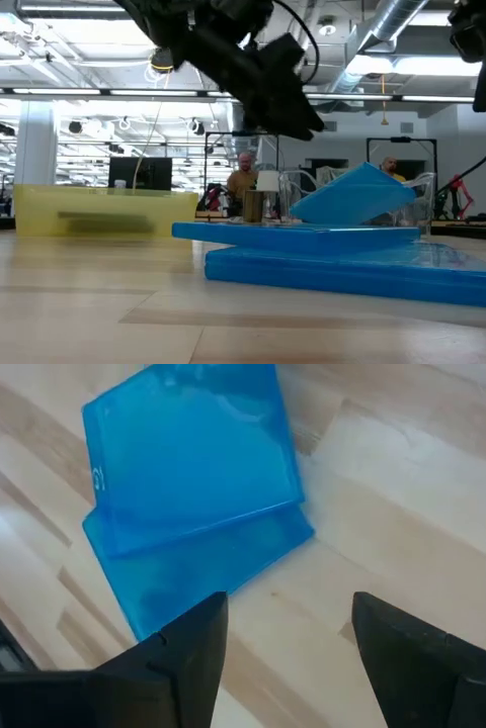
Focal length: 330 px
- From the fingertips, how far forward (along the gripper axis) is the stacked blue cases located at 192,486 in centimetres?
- 14.0 cm.
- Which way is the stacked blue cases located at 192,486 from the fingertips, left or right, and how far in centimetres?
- 5.8 cm left.
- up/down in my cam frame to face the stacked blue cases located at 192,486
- Up.
